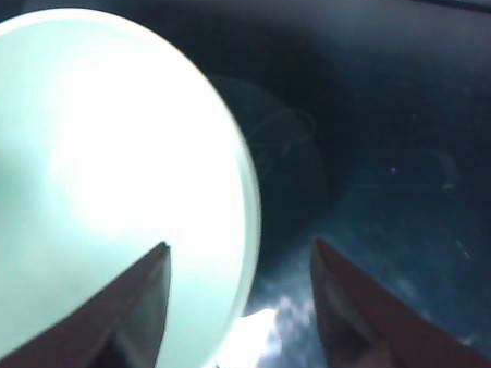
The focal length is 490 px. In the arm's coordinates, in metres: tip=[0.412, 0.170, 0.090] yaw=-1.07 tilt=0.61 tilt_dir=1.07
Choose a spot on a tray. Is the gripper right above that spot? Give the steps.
Tray: at (427, 151)
Going straight down, the gripper lands at: (248, 255)
Gap right in the image ≈ 0.045 m
Gap up in the image ≈ 0.031 m
Image right, in the arm's axes = (cos(yaw), sin(yaw)) = (cos(-1.07), sin(-1.07)) = (0.480, -0.877)
Image up, in the arm's axes = (-sin(yaw), cos(yaw)) = (0.877, 0.480)
Move = gap right * image right + gap up * image up = 0.045 * (0.480, -0.877) + 0.031 * (0.877, 0.480) = (0.049, -0.025) m
New position = tip + move = (0.412, 0.170) + (0.049, -0.025) = (0.461, 0.145) m
Distance to move = sqrt(0.049^2 + (-0.025)^2) = 0.055 m
Lined up (within 0.02 m)? 0.055 >= 0.02, so no
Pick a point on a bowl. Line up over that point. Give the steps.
Bowl: at (65, 205)
Going straight down, the gripper lands at: (248, 255)
Gap right in the image ≈ -0.090 m
Gap up in the image ≈ 0.013 m
Image right, in the arm's axes = (cos(yaw), sin(yaw)) = (cos(-1.07), sin(-1.07)) = (0.480, -0.877)
Image up, in the arm's axes = (-sin(yaw), cos(yaw)) = (0.877, 0.480)
Move = gap right * image right + gap up * image up = -0.090 * (0.480, -0.877) + 0.013 * (0.877, 0.480) = (-0.032, 0.085) m
New position = tip + move = (0.412, 0.170) + (-0.032, 0.085) = (0.380, 0.255) m
Distance to move = sqrt((-0.032)^2 + 0.085^2) = 0.091 m
Lined up already (within 0.02 m)? 0.091 >= 0.02, so no
